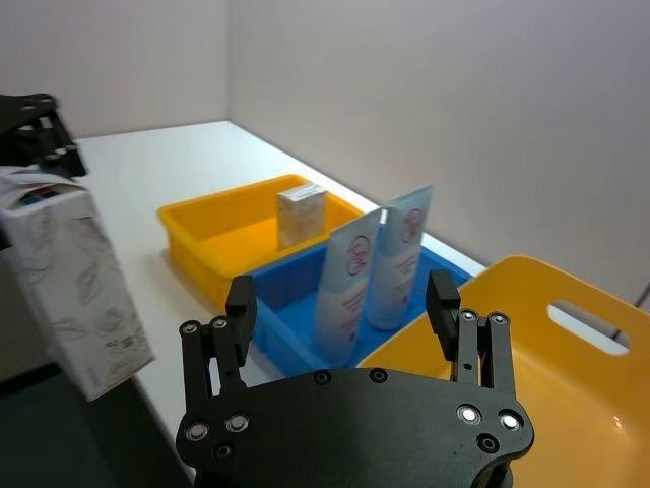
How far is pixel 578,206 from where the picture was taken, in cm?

about 48.1 cm

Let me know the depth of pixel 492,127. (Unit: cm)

about 52.5 cm

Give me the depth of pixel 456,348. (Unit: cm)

about 14.5 cm

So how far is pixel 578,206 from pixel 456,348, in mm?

about 431 mm

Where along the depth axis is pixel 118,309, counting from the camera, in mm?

about 189 mm

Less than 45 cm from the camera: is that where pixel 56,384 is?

no

